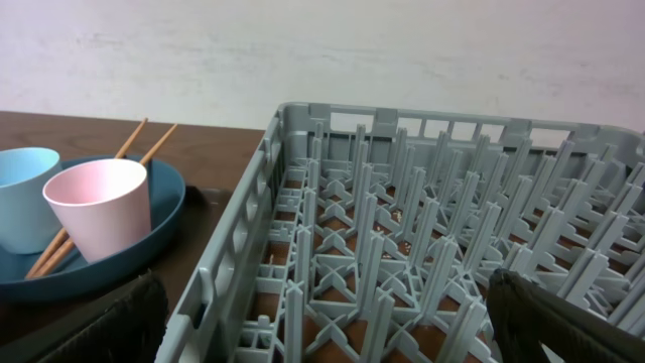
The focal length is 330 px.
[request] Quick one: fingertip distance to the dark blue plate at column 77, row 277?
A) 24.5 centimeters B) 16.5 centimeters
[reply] A)
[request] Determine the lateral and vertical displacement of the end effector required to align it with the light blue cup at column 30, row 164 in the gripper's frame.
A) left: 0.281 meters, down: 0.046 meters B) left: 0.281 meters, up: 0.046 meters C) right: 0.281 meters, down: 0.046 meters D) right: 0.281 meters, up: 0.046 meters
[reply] A)
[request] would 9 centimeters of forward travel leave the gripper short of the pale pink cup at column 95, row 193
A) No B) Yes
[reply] B)
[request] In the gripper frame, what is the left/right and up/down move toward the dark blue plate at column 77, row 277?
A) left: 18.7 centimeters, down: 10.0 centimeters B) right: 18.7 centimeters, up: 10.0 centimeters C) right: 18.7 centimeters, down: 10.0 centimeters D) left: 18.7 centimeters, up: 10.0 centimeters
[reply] A)
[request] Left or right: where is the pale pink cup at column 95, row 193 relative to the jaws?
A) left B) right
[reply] A)
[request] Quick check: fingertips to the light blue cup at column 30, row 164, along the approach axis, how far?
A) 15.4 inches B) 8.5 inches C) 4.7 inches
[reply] B)
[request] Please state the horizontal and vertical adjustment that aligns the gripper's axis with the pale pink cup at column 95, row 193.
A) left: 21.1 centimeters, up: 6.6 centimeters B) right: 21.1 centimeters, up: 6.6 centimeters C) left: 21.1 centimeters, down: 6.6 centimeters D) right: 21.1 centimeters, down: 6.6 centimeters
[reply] C)
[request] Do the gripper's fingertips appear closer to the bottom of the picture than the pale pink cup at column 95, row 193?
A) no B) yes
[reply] B)
